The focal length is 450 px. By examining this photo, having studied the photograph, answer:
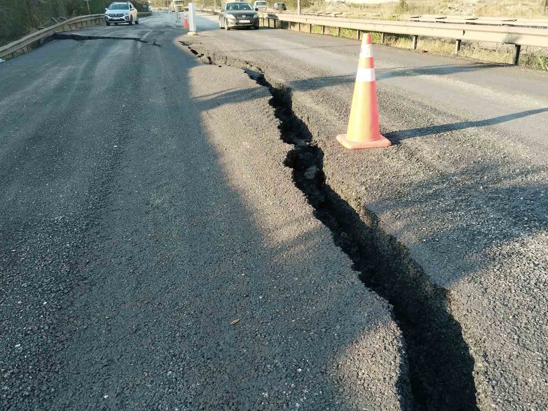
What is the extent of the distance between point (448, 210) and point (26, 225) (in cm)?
299

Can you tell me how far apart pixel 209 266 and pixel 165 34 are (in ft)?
63.5

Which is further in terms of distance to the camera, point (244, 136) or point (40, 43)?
point (40, 43)

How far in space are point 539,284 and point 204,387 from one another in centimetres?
175

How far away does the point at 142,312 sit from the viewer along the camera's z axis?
2.28 meters

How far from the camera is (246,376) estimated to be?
1852mm

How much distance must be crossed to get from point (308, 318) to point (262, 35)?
18026mm

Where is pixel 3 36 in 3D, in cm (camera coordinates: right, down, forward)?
(-934, -585, 1585)

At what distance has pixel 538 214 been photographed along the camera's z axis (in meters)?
2.99

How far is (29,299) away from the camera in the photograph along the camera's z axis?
2431mm

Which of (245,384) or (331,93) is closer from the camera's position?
(245,384)

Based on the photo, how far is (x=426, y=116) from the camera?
534 centimetres

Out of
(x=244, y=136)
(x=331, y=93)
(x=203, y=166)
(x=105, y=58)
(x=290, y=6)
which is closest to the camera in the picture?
(x=203, y=166)

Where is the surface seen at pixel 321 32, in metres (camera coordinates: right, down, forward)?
(2.11, -7.72, 20.08)

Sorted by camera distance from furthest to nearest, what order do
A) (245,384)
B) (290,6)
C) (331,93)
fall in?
1. (290,6)
2. (331,93)
3. (245,384)

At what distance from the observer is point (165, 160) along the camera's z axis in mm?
4391

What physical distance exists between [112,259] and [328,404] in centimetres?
166

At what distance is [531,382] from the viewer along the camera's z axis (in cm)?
173

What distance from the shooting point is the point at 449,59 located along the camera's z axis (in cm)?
1018

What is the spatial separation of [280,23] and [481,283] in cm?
2712

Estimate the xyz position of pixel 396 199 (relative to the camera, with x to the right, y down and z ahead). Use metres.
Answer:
(0.90, -0.04, 3.29)

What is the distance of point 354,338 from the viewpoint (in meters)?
2.01

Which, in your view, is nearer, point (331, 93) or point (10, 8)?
point (331, 93)
